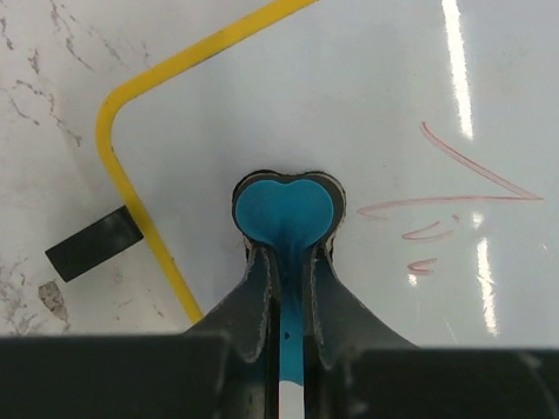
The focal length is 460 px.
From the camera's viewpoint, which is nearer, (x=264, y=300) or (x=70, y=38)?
(x=264, y=300)

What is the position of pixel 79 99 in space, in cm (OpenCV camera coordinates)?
(-8.2, -4.5, 19.0)

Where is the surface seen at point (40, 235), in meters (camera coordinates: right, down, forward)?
(-0.089, 0.010, 0.175)

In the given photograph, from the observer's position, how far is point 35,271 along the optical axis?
173 mm

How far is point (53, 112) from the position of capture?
7.24 inches

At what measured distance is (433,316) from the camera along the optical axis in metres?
0.18

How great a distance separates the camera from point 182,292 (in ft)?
0.66

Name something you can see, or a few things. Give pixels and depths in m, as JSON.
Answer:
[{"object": "blue heart-shaped eraser", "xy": [288, 212], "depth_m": 0.142}]

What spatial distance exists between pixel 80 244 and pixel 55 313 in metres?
0.04

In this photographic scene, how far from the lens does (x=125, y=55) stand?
205 mm

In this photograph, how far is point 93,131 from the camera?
191mm

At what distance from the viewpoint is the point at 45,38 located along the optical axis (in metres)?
0.19

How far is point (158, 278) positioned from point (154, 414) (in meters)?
0.17

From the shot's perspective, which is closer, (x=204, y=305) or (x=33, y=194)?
(x=33, y=194)

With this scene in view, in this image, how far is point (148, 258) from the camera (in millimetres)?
198

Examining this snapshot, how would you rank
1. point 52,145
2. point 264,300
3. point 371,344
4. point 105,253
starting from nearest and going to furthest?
point 371,344, point 264,300, point 105,253, point 52,145

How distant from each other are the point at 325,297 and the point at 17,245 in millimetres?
125

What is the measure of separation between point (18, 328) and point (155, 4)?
0.497ft
